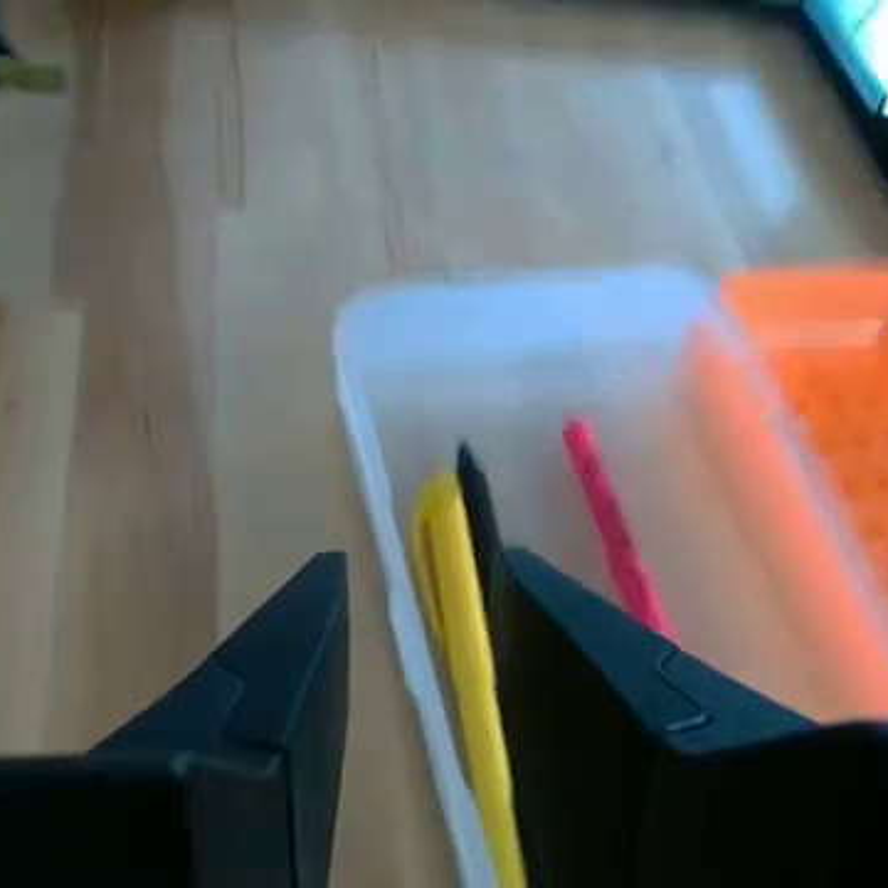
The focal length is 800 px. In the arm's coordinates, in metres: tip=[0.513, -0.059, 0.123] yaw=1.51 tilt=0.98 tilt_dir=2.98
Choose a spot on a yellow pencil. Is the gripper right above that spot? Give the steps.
Yellow pencil: pixel (455, 593)
Where the gripper would land: (311, 774)
Gap right in the picture ≈ 0.037 m
Gap up in the picture ≈ 0.046 m
Picture right, in the arm's axes = (cos(yaw), sin(yaw)) = (cos(1.51), sin(1.51)) = (0.061, 0.998)
Picture up, in the arm's axes = (-sin(yaw), cos(yaw)) = (-0.998, 0.061)
Move = gap right × picture right + gap up × picture up = 0.037 × (0.061, 0.998) + 0.046 × (-0.998, 0.061) = (-0.044, 0.040) m
Goal = tip + move = (0.513, -0.059) + (-0.044, 0.040) = (0.469, -0.019) m
Length of the move = √((-0.044)² + 0.040²) = 0.059 m
Lined up (within 0.02 m)? 0.059 ≥ 0.02, so no
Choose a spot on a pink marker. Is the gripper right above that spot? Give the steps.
Pink marker: pixel (615, 524)
Where the gripper would land: (311, 774)
Gap right in the picture ≈ 0.090 m
Gap up in the picture ≈ 0.073 m
Picture right, in the arm's axes = (cos(yaw), sin(yaw)) = (cos(1.51), sin(1.51)) = (0.061, 0.998)
Picture up, in the arm's axes = (-sin(yaw), cos(yaw)) = (-0.998, 0.061)
Move = gap right × picture right + gap up × picture up = 0.090 × (0.061, 0.998) + 0.073 × (-0.998, 0.061) = (-0.067, 0.094) m
Goal = tip + move = (0.513, -0.059) + (-0.067, 0.094) = (0.446, 0.035) m
Length of the move = √((-0.067)² + 0.094²) = 0.115 m
Lined up (within 0.02 m)? 0.115 ≥ 0.02, so no
